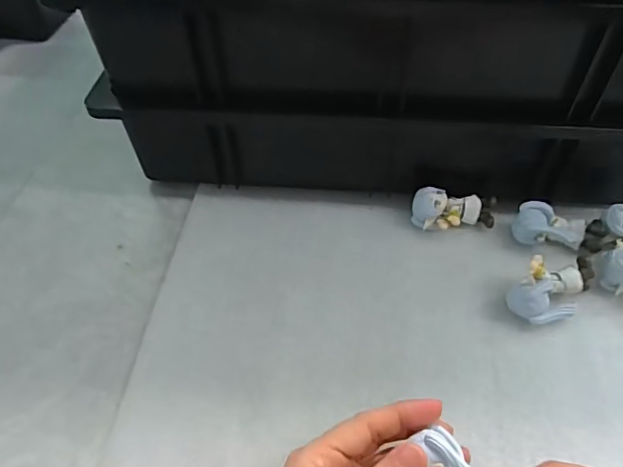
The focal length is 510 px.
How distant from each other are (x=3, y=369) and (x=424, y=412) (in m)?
0.28

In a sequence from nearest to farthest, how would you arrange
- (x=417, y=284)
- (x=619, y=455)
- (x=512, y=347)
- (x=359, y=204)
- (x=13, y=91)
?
1. (x=619, y=455)
2. (x=512, y=347)
3. (x=417, y=284)
4. (x=359, y=204)
5. (x=13, y=91)

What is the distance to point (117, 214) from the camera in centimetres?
43.4

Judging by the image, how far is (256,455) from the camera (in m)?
0.30

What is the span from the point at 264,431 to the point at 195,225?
177mm

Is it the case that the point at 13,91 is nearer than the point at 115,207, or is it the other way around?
the point at 115,207

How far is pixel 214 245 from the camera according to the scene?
1.317 feet

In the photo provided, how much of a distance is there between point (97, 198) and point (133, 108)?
0.10 meters

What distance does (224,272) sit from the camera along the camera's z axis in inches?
15.17

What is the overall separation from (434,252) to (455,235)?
1.02 inches

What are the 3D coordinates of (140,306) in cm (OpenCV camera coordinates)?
(-12.4, 5.3, 36.9)

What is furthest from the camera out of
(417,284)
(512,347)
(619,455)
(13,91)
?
(13,91)

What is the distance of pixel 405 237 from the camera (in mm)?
404

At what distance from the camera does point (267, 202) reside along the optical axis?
433 mm

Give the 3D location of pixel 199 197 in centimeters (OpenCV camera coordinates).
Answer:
(-9.6, -3.1, 43.4)

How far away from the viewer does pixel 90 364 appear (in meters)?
0.34

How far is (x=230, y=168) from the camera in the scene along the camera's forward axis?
0.42 metres

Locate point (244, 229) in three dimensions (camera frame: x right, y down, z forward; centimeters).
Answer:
(-5.4, -0.4, 41.3)

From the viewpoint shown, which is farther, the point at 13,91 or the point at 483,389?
the point at 13,91

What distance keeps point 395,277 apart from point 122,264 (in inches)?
8.35

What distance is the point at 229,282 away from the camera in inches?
14.96

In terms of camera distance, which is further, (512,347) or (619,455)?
(512,347)

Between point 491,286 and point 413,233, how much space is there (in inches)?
2.85
